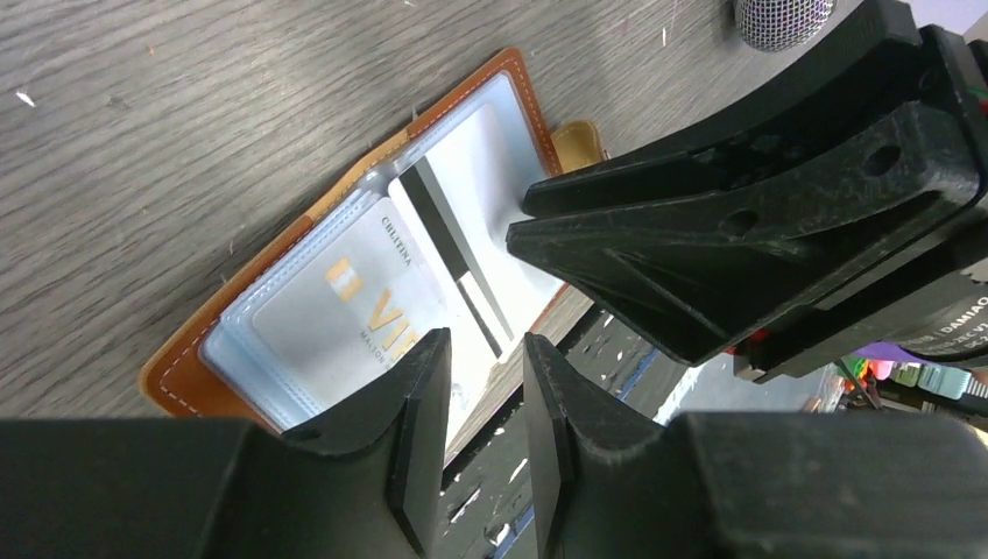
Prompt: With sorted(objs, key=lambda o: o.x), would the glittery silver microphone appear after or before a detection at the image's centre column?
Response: after

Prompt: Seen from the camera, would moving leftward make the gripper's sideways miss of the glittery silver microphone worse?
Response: yes

